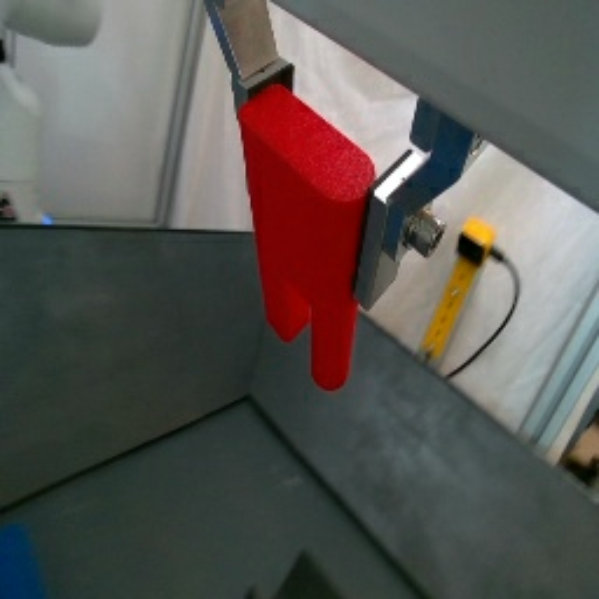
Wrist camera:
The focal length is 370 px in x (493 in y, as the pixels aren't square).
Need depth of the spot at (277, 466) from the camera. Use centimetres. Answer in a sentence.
Measured from the camera, the spot at (277, 466) is 52.1 cm away.

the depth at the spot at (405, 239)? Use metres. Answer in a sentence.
The distance between the lens and the spot at (405, 239) is 0.107 m.

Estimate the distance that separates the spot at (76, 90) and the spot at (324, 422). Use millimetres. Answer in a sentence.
Between the spot at (76, 90) and the spot at (324, 422), the distance is 786 mm.

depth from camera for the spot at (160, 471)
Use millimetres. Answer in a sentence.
The spot at (160, 471) has a depth from the camera of 442 mm.

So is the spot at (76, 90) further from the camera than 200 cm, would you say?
no

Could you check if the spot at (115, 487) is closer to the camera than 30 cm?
no

